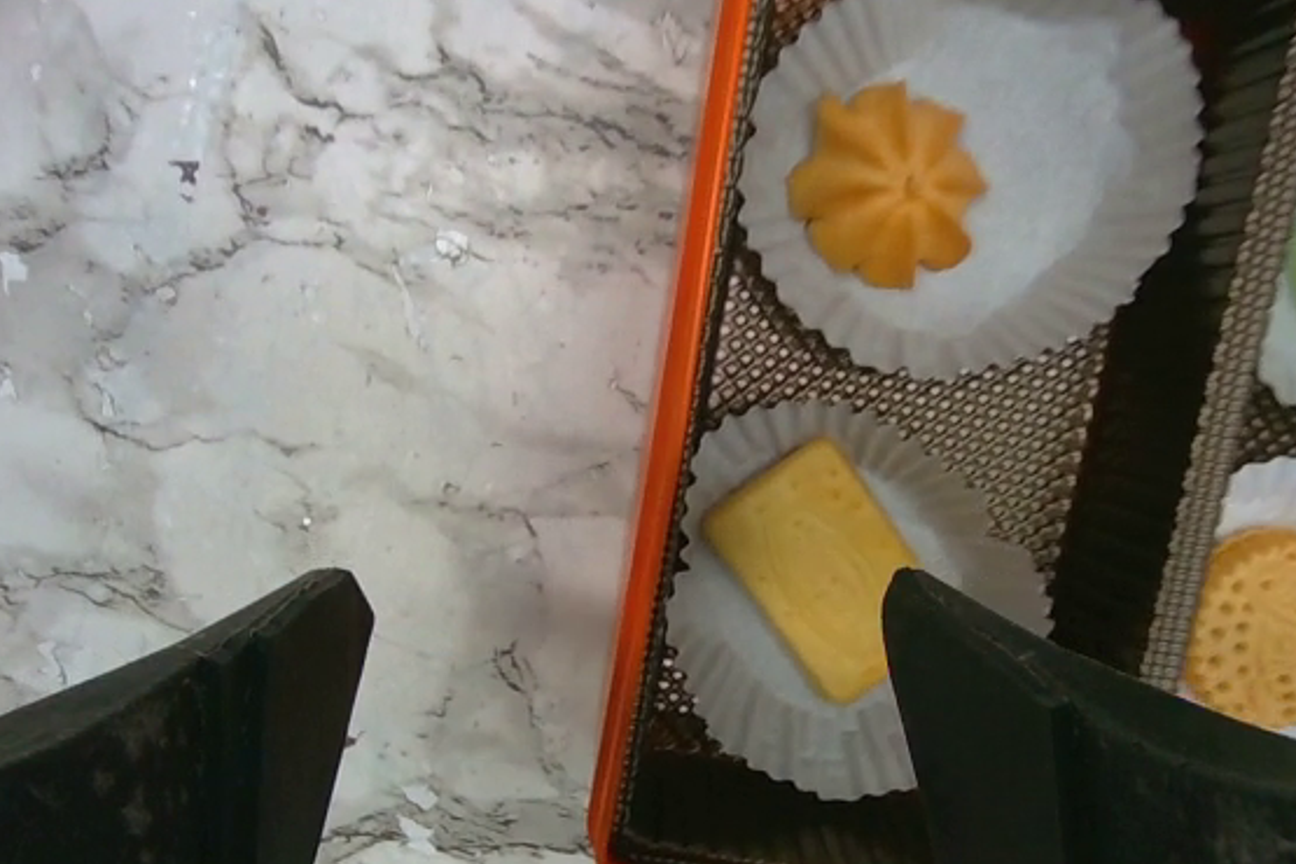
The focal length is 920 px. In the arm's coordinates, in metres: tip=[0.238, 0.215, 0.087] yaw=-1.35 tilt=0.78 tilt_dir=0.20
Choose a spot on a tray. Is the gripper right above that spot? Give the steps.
Tray: pixel (1103, 444)
Spot straight below the gripper: (617, 584)
Offset right in the image ≈ 0.107 m
Offset up in the image ≈ 0.020 m
Image right, in the arm's axes = (cos(yaw), sin(yaw)) = (cos(-1.35), sin(-1.35)) = (0.219, -0.976)
Image up, in the arm's axes = (-sin(yaw), cos(yaw)) = (0.976, 0.219)
Move = offset right × image right + offset up × image up = 0.107 × (0.219, -0.976) + 0.020 × (0.976, 0.219) = (0.043, -0.100) m
Target = tip + move = (0.238, 0.215) + (0.043, -0.100) = (0.281, 0.115) m
Length of the move = √(0.043² + (-0.100)²) = 0.109 m
Lined up (within 0.02 m)? 0.109 ≥ 0.02, so no
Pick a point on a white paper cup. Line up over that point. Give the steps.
White paper cup: pixel (1072, 82)
Spot straight below the gripper: (617, 584)
Offset right in the image ≈ 0.098 m
Offset up in the image ≈ 0.098 m
Image right, in the arm's axes = (cos(yaw), sin(yaw)) = (cos(-1.35), sin(-1.35)) = (0.219, -0.976)
Image up, in the arm's axes = (-sin(yaw), cos(yaw)) = (0.976, 0.219)
Move = offset right × image right + offset up × image up = 0.098 × (0.219, -0.976) + 0.098 × (0.976, 0.219) = (0.117, -0.074) m
Target = tip + move = (0.238, 0.215) + (0.117, -0.074) = (0.355, 0.141) m
Length of the move = √(0.117² + (-0.074)²) = 0.138 m
Lined up before moving (within 0.02 m)? 0.138 ≥ 0.02, so no
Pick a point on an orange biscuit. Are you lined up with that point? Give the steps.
Orange biscuit: pixel (1290, 622)
Spot straight below the gripper: (617, 584)
Offset right in the image ≈ 0.154 m
Offset up in the image ≈ -0.022 m
Image right, in the arm's axes = (cos(yaw), sin(yaw)) = (cos(-1.35), sin(-1.35)) = (0.219, -0.976)
Image up, in the arm's axes = (-sin(yaw), cos(yaw)) = (0.976, 0.219)
Move = offset right × image right + offset up × image up = 0.154 × (0.219, -0.976) + (-0.022) × (0.976, 0.219) = (0.012, -0.155) m
Target = tip + move = (0.238, 0.215) + (0.012, -0.155) = (0.250, 0.060) m
Length of the move = √(0.012² + (-0.155)²) = 0.155 m
Lined up (within 0.02 m)? 0.155 ≥ 0.02, so no
